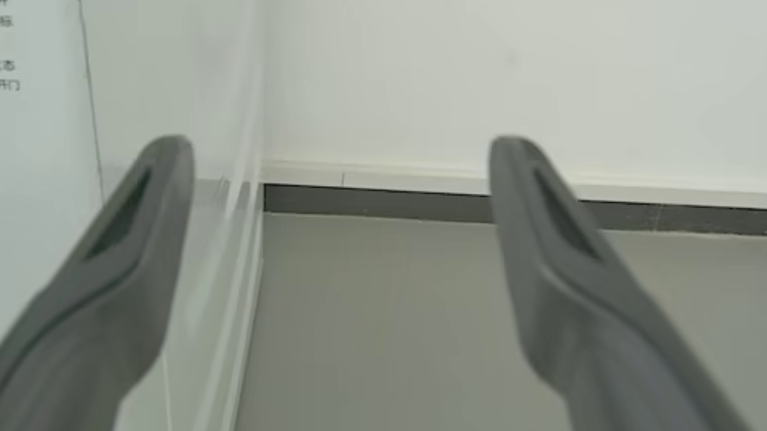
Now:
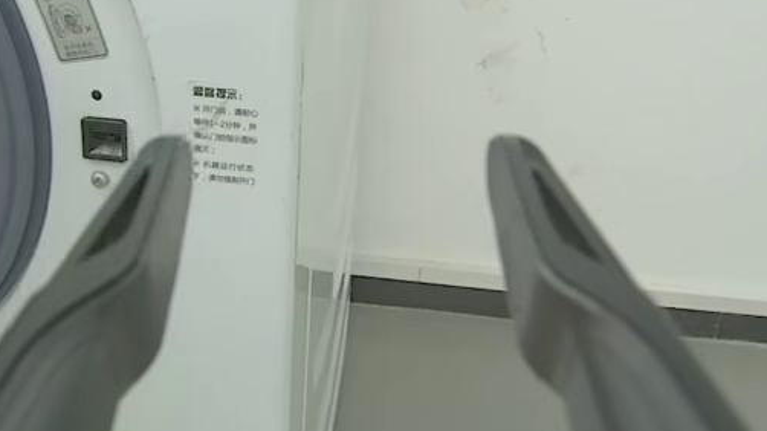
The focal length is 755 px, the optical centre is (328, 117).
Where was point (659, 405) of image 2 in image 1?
on the gripper
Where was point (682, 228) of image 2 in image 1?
[623, 117]
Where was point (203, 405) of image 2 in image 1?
hidden
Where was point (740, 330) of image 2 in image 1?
[681, 222]
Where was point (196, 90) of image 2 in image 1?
out of view
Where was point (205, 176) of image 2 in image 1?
out of view
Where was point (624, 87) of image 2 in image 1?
out of view
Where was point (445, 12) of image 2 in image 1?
out of view
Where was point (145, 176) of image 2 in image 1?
on the gripper
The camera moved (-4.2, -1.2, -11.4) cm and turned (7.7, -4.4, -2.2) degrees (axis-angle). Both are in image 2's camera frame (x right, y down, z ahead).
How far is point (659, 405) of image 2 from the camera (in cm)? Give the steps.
Same point in image 1: it moves with the camera, so can't triangulate
Depth by eye ≈ 7.1 cm
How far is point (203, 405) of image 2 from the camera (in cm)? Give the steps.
Same point in image 1: hidden, so can't triangulate
Depth by eye ≈ 39.9 cm
